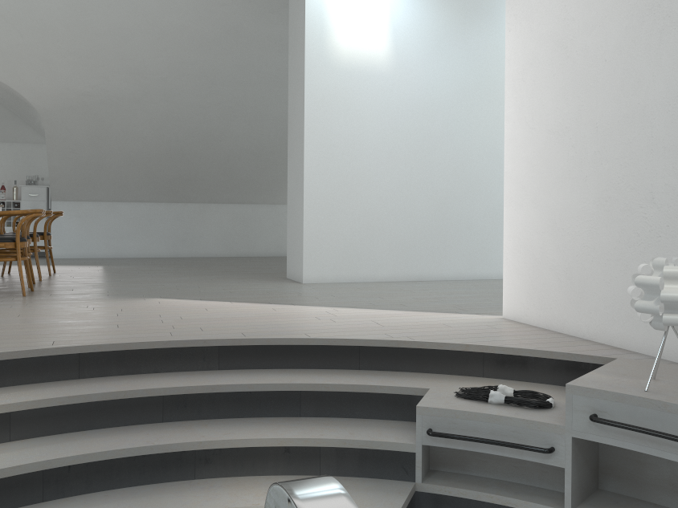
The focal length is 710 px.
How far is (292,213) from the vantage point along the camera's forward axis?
7741 mm

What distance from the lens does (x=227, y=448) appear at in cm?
331

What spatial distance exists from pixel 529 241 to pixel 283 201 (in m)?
8.19

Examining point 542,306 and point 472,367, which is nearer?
point 472,367

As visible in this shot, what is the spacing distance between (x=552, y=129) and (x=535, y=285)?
0.98 meters

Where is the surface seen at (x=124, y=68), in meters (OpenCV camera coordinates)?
(-2.82, -2.44, 9.33)

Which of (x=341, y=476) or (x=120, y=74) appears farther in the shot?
(x=120, y=74)

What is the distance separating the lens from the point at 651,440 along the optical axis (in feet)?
8.85

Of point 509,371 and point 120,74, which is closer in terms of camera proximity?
point 509,371

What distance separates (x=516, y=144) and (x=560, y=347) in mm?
1519

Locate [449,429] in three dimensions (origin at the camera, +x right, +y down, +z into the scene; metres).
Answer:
(0.49, 0.78, 3.20)

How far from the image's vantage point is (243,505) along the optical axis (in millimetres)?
3005

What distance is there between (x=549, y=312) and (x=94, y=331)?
2.72 m

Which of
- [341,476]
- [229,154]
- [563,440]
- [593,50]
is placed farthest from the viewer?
[229,154]

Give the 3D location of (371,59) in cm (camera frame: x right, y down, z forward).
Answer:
(34, -206, 745)

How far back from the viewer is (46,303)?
5.51 m

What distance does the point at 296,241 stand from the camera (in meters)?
7.58

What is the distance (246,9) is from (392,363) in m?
6.31

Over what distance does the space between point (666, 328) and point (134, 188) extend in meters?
9.79

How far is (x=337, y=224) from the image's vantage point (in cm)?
743

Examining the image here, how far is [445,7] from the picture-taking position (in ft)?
25.2

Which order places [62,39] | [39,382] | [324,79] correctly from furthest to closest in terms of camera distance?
1. [62,39]
2. [324,79]
3. [39,382]

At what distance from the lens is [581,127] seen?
13.2 ft
